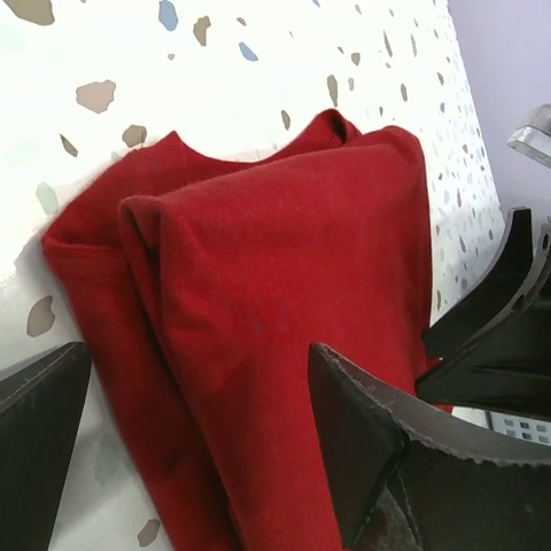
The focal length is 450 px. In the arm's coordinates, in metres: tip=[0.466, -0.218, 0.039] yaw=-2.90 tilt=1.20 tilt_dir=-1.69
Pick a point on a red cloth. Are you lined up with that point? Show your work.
Red cloth: at (204, 269)
Spot straight below the gripper: (193, 353)
Gap right in the image: about -0.003 m
Gap up in the image: about 0.026 m
Image right, in the arm's axes = (cos(yaw), sin(yaw)) = (cos(-2.90), sin(-2.90)) = (-0.971, -0.239)
Image up, in the arm's axes = (-sin(yaw), cos(yaw)) = (0.239, -0.971)
Move = gap right * image right + gap up * image up = -0.003 * (-0.971, -0.239) + 0.026 * (0.239, -0.971) = (0.009, -0.025) m
Target = tip + move = (0.466, -0.218) + (0.009, -0.025) = (0.475, -0.243) m
Length of the move = sqrt(0.009^2 + (-0.025)^2) = 0.027 m
Lined up (within 0.02 m)? 0.027 >= 0.02, so no
